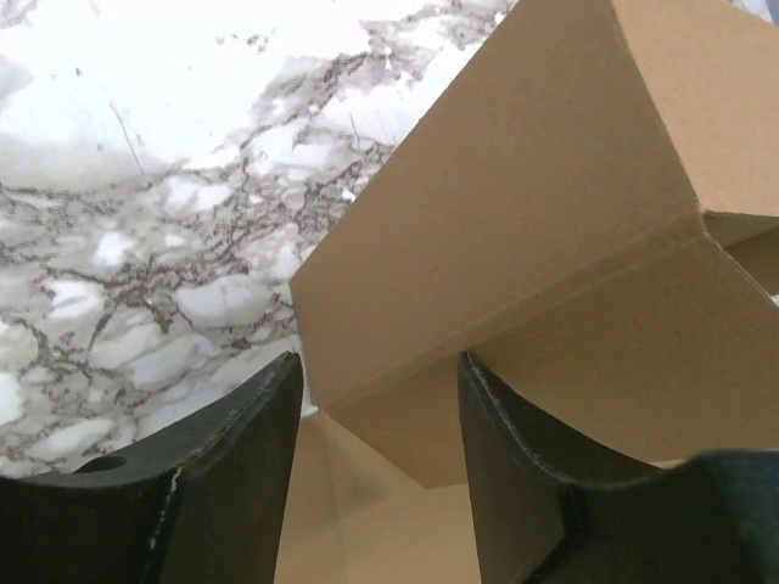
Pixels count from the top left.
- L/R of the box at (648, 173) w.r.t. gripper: right
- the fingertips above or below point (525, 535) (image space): above
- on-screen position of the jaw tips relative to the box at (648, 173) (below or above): below
